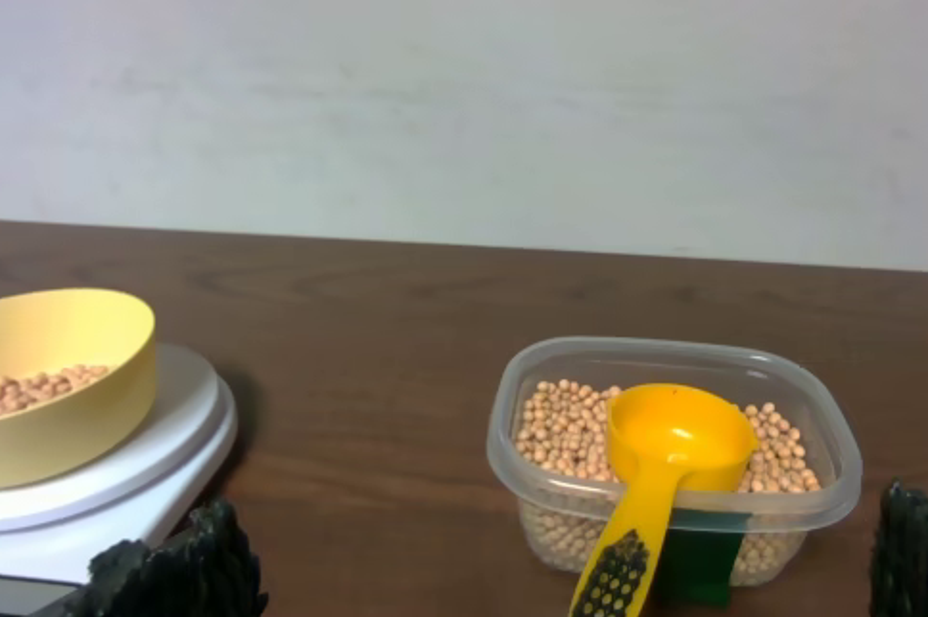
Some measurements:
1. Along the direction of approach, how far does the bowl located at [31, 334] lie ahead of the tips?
roughly 22.8 centimeters
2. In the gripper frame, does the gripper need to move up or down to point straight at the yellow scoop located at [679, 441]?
down
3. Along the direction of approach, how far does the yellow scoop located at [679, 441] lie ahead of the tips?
roughly 16.8 centimeters
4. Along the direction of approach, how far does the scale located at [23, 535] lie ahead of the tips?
roughly 13.7 centimeters
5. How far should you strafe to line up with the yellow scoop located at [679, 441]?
right: 5.9 centimeters
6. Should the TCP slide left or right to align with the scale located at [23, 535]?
left
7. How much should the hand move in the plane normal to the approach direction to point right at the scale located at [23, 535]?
left: 23.1 centimeters, down: 11.9 centimeters
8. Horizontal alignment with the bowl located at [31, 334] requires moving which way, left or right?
left
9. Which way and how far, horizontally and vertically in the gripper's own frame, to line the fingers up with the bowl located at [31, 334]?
left: 27.8 centimeters, down: 6.2 centimeters
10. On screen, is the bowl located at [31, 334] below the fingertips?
no
